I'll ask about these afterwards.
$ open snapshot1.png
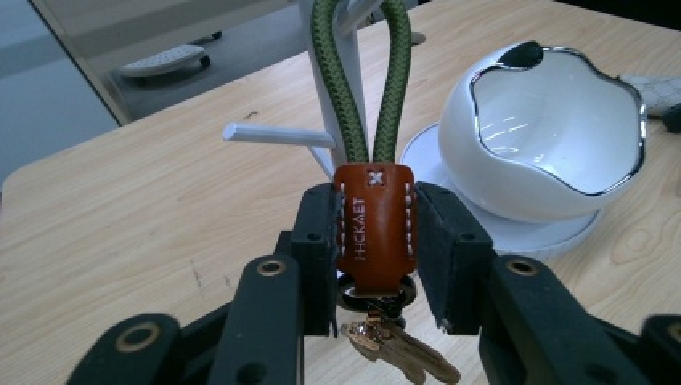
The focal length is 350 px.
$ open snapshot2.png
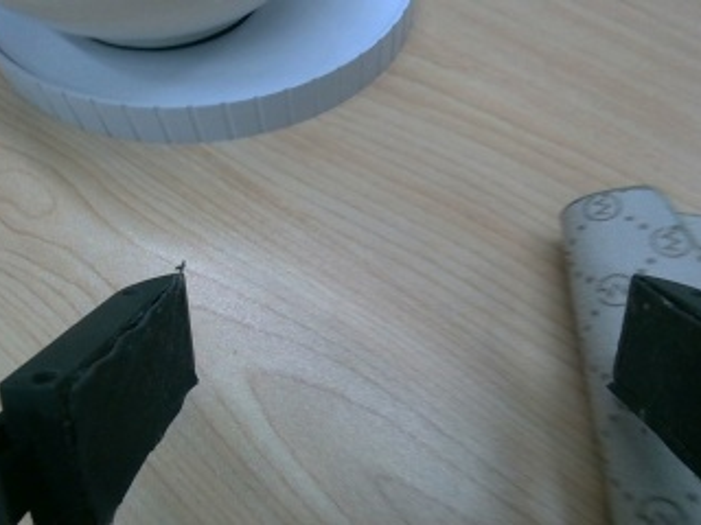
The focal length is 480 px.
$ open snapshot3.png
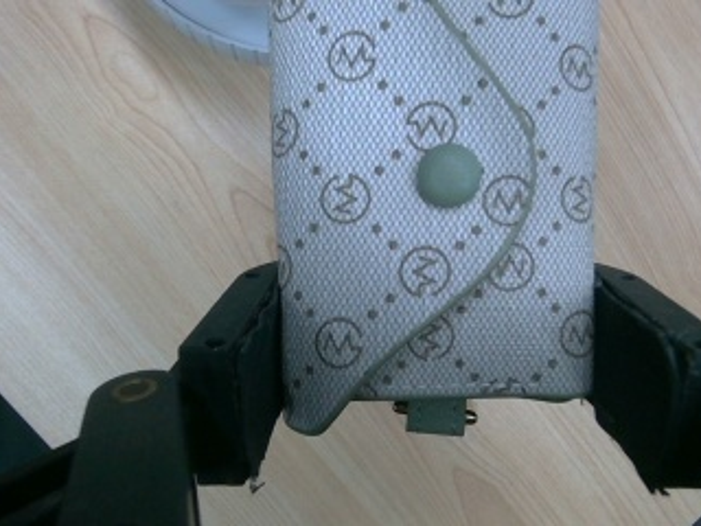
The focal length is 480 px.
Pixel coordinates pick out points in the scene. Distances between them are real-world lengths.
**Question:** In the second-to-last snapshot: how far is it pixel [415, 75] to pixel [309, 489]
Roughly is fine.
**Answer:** Somewhere around 14 cm.

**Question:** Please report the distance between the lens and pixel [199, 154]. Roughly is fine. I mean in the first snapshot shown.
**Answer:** I'd estimate 39 cm.

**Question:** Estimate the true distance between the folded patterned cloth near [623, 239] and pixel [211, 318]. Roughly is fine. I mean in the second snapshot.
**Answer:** roughly 11 cm

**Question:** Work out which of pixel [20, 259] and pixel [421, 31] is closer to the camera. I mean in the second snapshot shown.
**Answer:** Closer: pixel [20, 259]

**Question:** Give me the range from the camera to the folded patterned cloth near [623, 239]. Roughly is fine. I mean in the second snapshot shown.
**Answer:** 12 cm or so.

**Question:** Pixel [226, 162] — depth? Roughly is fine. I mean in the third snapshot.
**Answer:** I'd estimate 23 cm.

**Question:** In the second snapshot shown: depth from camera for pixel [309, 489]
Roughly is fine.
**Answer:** Close to 11 cm.

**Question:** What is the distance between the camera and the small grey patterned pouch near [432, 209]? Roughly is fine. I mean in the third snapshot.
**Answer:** Estimated at 8 cm.

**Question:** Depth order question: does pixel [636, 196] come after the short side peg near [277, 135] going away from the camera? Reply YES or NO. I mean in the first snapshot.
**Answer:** YES.

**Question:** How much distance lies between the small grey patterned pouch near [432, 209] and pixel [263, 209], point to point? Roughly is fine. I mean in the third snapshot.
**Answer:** 16 cm or so.

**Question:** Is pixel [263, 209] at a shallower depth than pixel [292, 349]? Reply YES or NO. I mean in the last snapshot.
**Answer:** NO.

